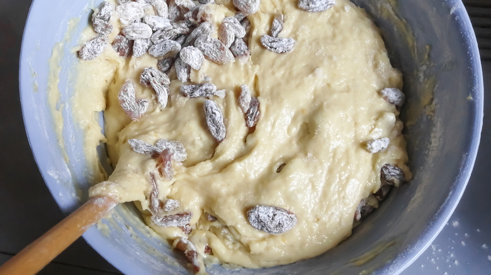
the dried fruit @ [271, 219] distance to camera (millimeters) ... 213
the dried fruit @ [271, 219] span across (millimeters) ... 11
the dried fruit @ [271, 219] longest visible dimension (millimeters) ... 21
